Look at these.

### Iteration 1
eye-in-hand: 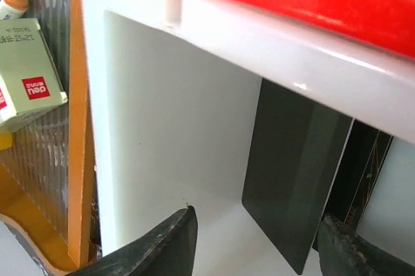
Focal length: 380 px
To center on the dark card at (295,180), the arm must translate right.
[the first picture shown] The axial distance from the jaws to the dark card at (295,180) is 2 cm.
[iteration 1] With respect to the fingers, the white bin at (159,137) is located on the left.

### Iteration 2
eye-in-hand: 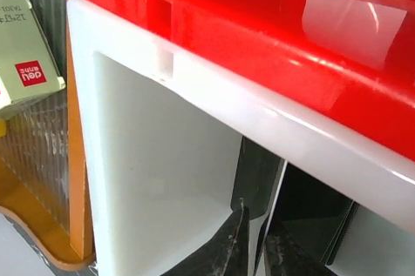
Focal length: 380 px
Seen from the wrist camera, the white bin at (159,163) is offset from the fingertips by 3 cm left.
